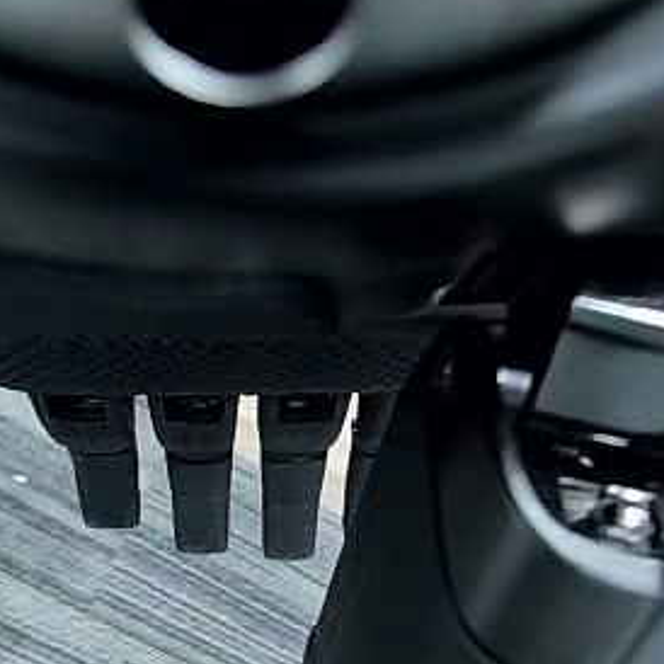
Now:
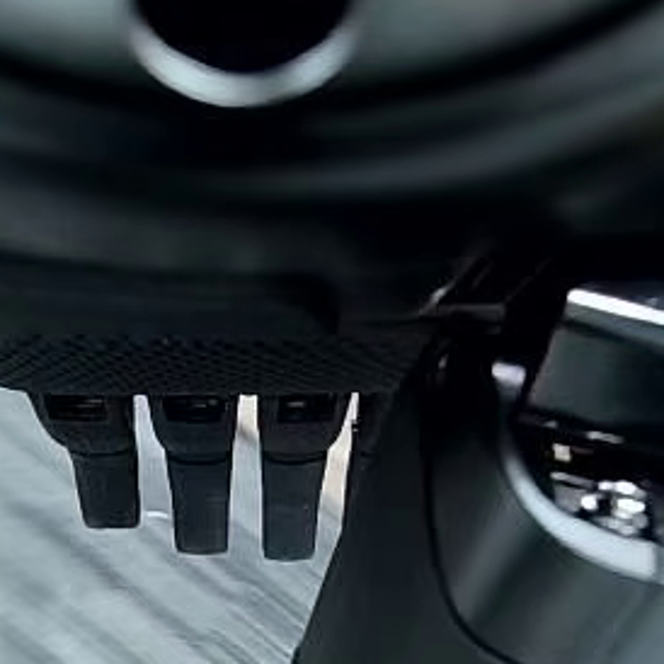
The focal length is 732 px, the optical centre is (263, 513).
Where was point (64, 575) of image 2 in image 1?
out of view
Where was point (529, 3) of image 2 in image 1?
on the gripper
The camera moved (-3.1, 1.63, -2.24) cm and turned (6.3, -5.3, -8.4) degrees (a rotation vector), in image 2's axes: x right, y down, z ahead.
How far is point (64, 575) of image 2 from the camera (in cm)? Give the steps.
Same point in image 1: out of view, so can't triangulate
Depth by eye ≈ 59.9 cm
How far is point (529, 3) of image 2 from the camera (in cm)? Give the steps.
Same point in image 1: it moves with the camera, so can't triangulate
Depth by eye ≈ 4.2 cm
